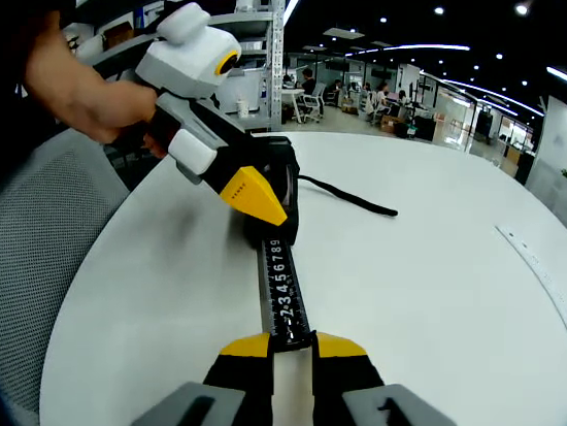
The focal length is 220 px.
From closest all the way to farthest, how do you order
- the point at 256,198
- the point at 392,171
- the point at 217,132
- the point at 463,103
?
the point at 256,198
the point at 217,132
the point at 392,171
the point at 463,103

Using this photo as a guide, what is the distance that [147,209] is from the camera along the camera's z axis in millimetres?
252

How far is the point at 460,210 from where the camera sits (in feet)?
0.83

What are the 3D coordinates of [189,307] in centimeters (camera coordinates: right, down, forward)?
(-7.1, 6.9, 14.0)

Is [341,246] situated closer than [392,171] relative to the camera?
Yes

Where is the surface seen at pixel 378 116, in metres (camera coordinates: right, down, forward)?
(2.032, -2.163, 4.114)

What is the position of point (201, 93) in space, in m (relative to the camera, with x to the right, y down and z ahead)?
(-0.074, -0.108, 0.166)

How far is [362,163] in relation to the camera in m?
0.38

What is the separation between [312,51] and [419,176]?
20.084ft

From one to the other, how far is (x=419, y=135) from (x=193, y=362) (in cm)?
501.9

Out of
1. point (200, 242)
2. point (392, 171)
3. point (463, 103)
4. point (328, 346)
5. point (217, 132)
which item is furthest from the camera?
point (463, 103)

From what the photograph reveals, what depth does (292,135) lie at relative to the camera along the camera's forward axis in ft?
1.71

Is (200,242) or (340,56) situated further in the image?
(340,56)

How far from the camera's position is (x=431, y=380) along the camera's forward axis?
0.278ft

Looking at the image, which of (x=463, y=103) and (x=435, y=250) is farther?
(x=463, y=103)

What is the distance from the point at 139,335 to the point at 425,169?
1.681 feet

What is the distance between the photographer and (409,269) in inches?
6.59

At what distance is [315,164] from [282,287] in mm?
262

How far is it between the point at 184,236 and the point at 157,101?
0.13 m

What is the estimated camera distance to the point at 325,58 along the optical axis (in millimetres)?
4747

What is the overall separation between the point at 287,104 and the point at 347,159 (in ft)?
13.39

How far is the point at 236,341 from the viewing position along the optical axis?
8.6 centimetres

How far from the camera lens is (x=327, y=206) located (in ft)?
0.82
